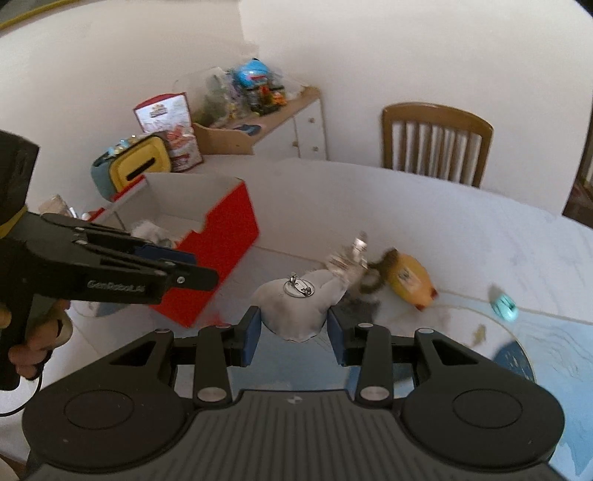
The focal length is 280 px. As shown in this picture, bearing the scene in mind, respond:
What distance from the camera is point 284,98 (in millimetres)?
996

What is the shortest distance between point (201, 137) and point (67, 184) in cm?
43.2

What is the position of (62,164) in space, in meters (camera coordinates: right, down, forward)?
(-0.630, -0.226, 0.533)

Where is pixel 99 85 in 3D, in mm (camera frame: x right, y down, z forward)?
(-564, -471, 553)

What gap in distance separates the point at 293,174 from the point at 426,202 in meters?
0.30

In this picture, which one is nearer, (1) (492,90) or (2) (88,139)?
(2) (88,139)

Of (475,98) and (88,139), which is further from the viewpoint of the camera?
(475,98)

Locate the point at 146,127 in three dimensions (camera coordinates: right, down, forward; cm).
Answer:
(-41.2, -33.7, 64.7)

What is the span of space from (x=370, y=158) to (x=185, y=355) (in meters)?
1.30

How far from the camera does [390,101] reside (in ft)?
3.30

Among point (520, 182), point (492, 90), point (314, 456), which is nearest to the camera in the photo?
point (314, 456)

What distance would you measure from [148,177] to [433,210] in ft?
1.86

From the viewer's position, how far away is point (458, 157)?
0.95 metres

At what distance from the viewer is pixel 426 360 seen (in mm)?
67

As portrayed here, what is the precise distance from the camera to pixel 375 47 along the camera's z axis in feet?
2.84

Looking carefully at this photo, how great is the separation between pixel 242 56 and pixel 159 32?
1.583 feet

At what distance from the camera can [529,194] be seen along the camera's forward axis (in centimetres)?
92.7

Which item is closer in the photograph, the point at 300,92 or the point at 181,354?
the point at 181,354

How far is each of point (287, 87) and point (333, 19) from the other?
0.37 metres

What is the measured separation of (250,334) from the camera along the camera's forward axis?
106 mm

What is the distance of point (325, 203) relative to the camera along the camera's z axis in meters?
0.52

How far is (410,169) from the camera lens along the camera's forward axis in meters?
1.08

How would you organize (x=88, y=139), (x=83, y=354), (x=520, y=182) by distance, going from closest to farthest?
(x=83, y=354)
(x=88, y=139)
(x=520, y=182)
